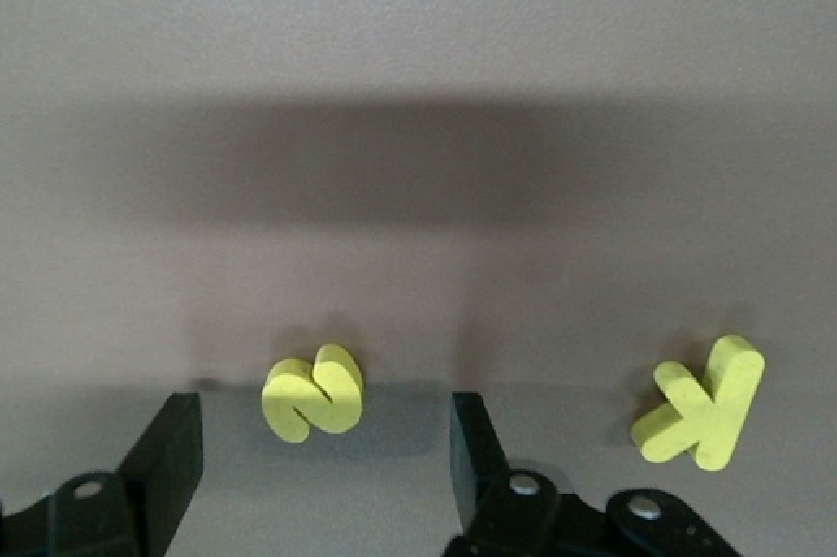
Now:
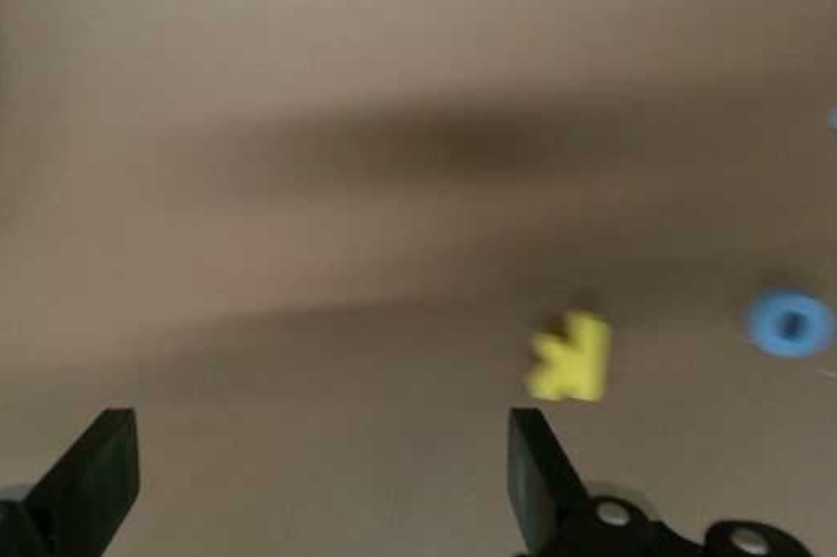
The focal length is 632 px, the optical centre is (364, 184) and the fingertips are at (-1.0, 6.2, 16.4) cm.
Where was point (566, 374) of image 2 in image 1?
[694, 428]
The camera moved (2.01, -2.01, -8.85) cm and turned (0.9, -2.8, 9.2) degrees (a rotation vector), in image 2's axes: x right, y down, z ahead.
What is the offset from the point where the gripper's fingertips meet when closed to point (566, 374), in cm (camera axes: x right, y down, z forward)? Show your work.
Same point in image 1: (694, 428)
Lens distortion: small
Without the rotation = (694, 428) rotated by (-0.9, 2.8, -9.2) degrees = (774, 386)
Disparity in x = 774 - 566 = 208 px
Pixels from centre = 774 - 364 = 410 px
Depth = (focal length * move right - pixels from centre * move ahead) / disparity = (632 * 2.01 - 410 * (-8.85)) / 208 = (1270.32 - (-3628.5)) / 208 = 4898.82 / 208 = 23.6 cm
Right of the camera = (x - centre x) * depth / focal length = (566 - 364) * 23.6 / 632 = 7.5 cm
Down from the camera = (y - centre y) * depth / focal length = (374 - 184) * 23.6 / 632 = 7.1 cm
From the fingertips = (right, down, depth) - fingertips = (7.5, 7.1, 23.6) - (-1.0, 6.2, 16.4) = (8.5, 0.9, 7.2) cm
Between the fingers? no
